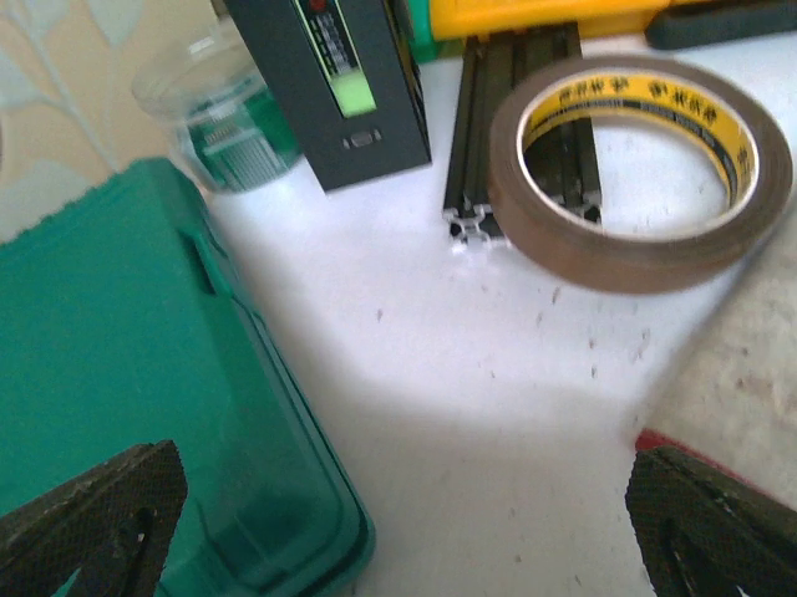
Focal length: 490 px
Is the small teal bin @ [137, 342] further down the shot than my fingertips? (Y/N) N.
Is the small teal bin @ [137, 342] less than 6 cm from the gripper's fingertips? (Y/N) N
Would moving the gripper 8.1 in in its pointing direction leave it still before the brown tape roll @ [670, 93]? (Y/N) N
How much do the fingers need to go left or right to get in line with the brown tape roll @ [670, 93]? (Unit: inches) Approximately 3.9 in right.
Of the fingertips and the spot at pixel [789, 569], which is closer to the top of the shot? The fingertips are closer to the top edge than the spot at pixel [789, 569].
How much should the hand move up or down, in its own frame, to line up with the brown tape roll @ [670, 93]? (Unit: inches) It's 2.6 in up.
